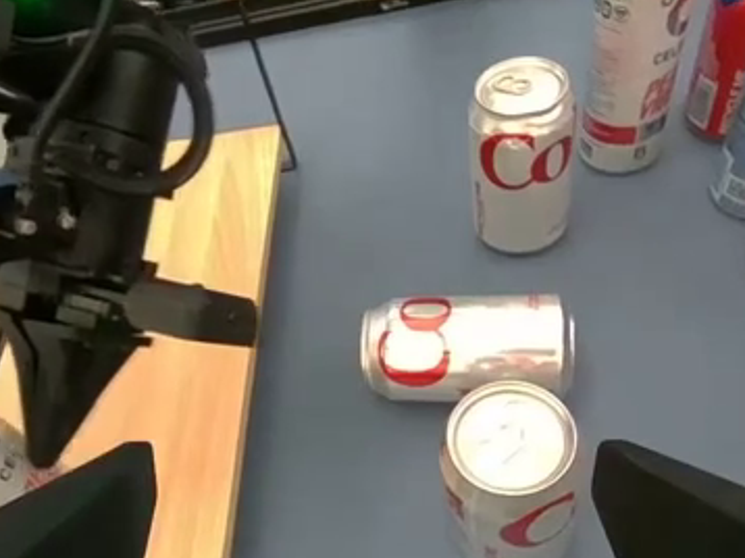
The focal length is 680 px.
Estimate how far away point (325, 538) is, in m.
0.407
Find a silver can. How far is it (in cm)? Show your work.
Pixel: (452, 344)
Opposite edges: (360, 351), (574, 345)
Size in the image = √((574 − 360)² + (351 − 345)²) = 214 px
Physical size ≈ 12.3 cm
Depth = focal length × physical size / size in the image = 680 × 12.3 / 214 = 39.1 cm
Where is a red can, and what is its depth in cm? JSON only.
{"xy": [706, 107], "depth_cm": 49.6}
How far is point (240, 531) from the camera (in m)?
0.422
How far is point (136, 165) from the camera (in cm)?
29.8
